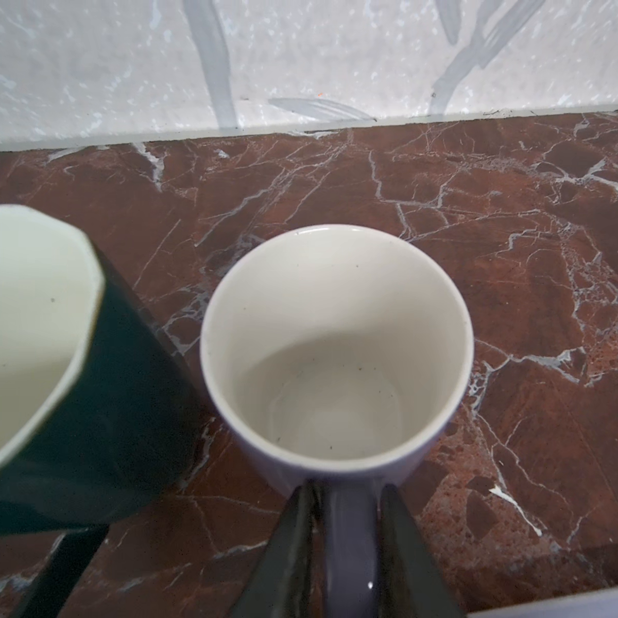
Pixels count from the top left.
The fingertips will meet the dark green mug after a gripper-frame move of 5 inches left, 1 inch up and 2 inches forward.
